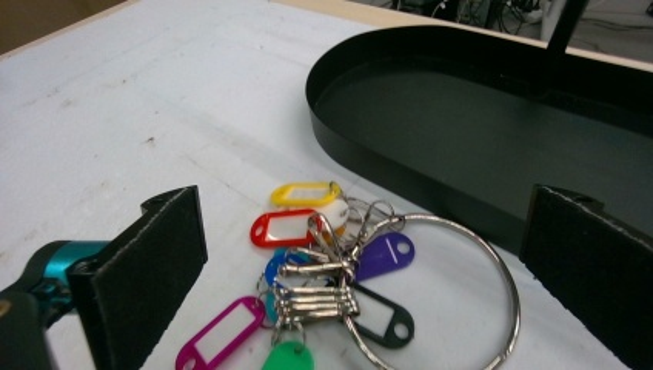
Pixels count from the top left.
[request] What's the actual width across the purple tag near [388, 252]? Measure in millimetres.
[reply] 19
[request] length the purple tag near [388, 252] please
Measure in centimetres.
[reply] 3.2
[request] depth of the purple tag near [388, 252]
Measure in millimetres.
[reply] 182
